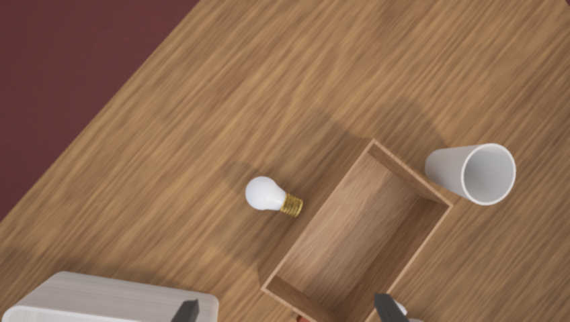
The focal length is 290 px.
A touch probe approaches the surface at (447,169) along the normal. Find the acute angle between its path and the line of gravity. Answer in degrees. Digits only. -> 82
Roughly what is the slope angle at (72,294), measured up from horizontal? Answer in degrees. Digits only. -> 90
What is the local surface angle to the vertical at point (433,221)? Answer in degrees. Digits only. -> 1
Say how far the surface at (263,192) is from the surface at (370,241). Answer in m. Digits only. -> 0.187
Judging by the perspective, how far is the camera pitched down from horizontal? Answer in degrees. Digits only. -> 79
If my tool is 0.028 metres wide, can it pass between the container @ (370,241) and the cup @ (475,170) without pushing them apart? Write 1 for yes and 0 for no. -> 0
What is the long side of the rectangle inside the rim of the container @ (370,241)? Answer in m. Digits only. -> 0.219
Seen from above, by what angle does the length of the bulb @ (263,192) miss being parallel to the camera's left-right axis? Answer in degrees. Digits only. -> 25
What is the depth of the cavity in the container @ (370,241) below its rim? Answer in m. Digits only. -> 0.060
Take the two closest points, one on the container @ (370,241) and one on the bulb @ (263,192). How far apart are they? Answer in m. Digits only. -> 0.005
